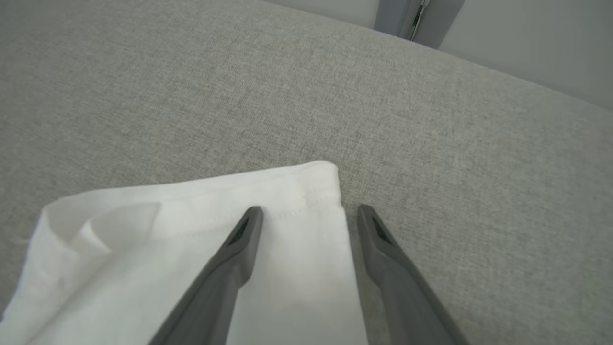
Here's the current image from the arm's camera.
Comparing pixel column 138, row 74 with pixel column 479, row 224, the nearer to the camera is pixel column 479, row 224.
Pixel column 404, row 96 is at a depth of 136mm.
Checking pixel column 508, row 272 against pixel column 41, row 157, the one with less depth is pixel column 508, row 272.
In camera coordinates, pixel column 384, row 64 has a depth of 145mm.
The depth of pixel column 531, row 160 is 121mm.
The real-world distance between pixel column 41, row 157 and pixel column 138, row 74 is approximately 72mm.
